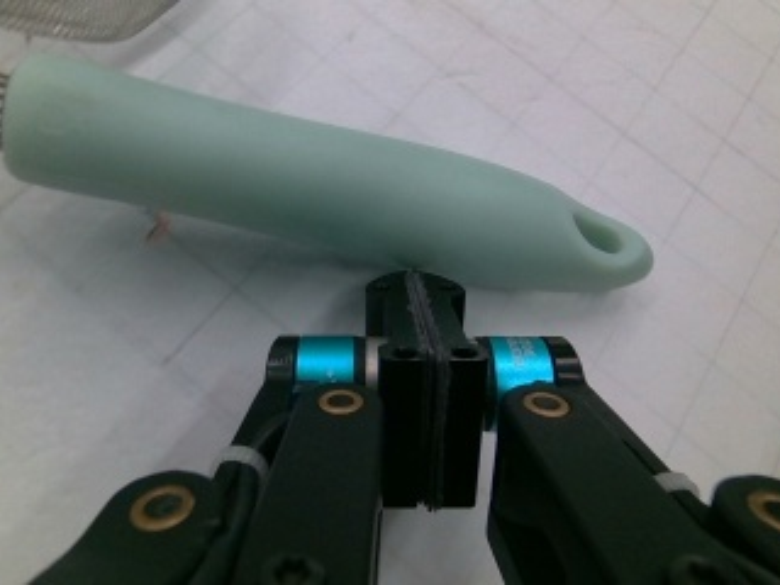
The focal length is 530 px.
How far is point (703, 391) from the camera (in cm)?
12.3
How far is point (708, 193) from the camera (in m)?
0.140
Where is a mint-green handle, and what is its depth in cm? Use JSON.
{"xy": [410, 205], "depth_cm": 9.4}
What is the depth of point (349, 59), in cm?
13.4
